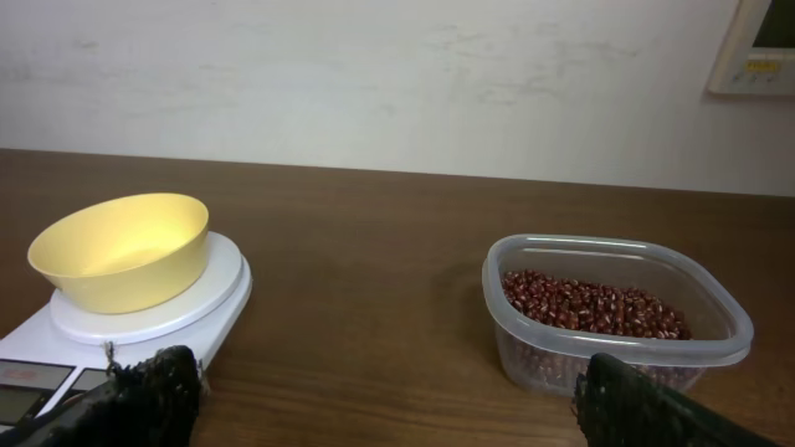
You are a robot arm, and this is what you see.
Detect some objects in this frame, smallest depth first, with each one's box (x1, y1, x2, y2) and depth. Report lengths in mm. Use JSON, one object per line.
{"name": "clear plastic container", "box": [482, 235, 754, 396], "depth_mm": 261}
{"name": "white kitchen scale", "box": [0, 232, 252, 432], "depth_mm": 281}
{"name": "yellow bowl", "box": [29, 194, 209, 314], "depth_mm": 356}
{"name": "white wall-mounted device", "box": [708, 0, 795, 96], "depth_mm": 492}

